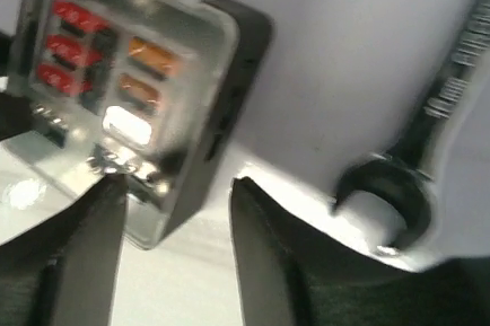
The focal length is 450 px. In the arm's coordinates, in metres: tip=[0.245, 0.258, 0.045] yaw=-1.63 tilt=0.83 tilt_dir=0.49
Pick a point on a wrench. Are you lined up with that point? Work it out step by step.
Wrench: at (397, 174)
Going straight down, the gripper lands at: (169, 185)
Error right in the image ≈ 0.067 m
Error up in the image ≈ 0.006 m
Image right, in the arm's axes = (cos(yaw), sin(yaw)) = (cos(-1.63), sin(-1.63)) = (-0.059, -0.998)
Image up, in the arm's axes = (-sin(yaw), cos(yaw)) = (0.998, -0.059)
Move = error right × image right + error up × image up = 0.067 × (-0.059, -0.998) + 0.006 × (0.998, -0.059) = (0.002, -0.067) m
New position = tip + move = (0.245, 0.258) + (0.002, -0.067) = (0.247, 0.191) m
Distance to move = √(0.002² + (-0.067)²) = 0.067 m
Lined up (within 0.02 m)? 0.067 ≥ 0.02, so no
